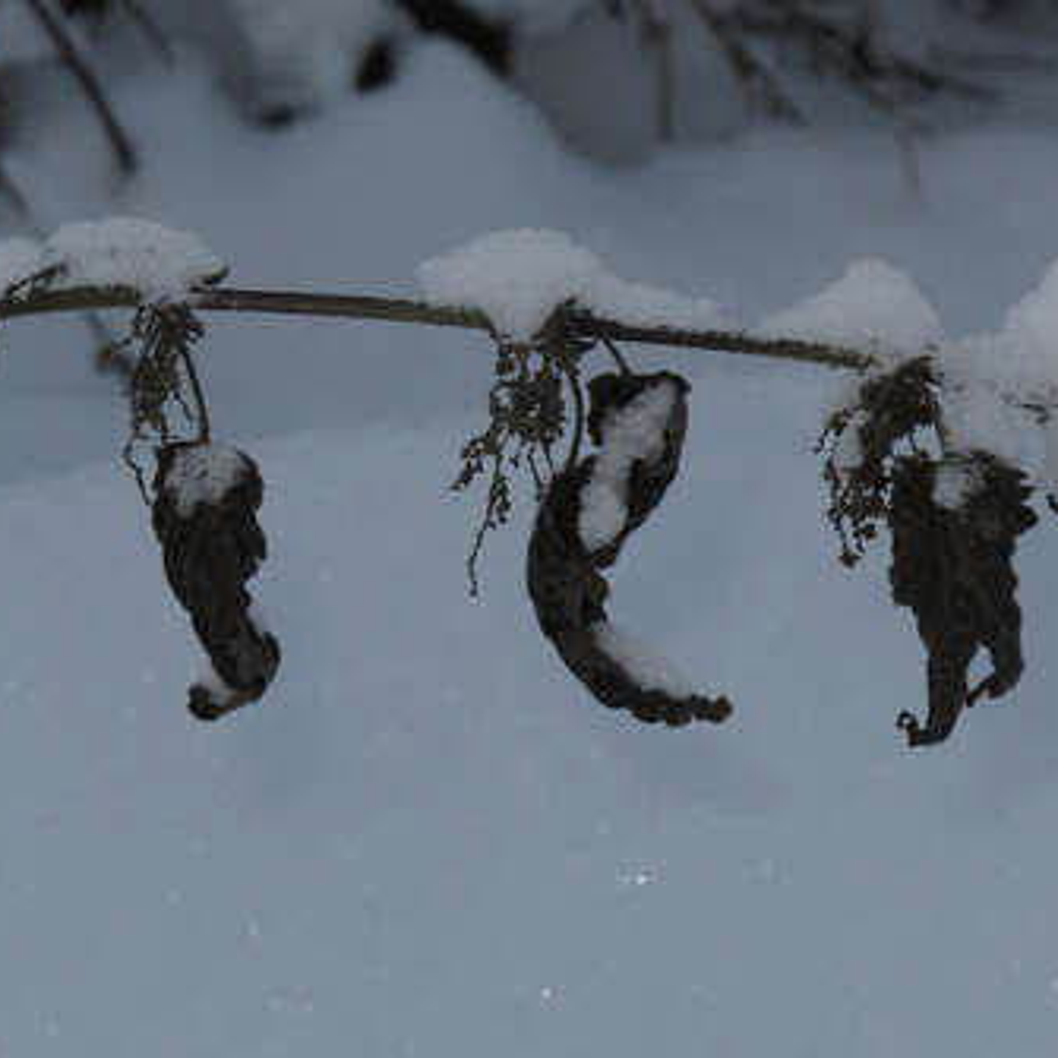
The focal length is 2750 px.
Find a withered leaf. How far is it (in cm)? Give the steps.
Location: (582, 563)
Opposite edges: (607, 705), (611, 377)
Apparent size = √((611 − 607)² + (705 − 377)²) = 328 px
Actual size ≈ 5.5 cm
Depth = focal length × actual size / apparent size = 2750 × 5.5 / 328 = 46.1 cm
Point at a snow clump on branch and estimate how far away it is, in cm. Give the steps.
Location: (551, 282)
Opposite edges: (421, 266), (721, 311)
Apparent size = √((721 − 421)² + (311 − 266)²) = 303 px
Actual size ≈ 5.2 cm
Depth = focal length × actual size / apparent size = 2750 × 5.2 / 303 = 47.2 cm
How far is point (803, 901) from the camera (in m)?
0.608
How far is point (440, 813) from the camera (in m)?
0.618
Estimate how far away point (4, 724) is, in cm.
62.1
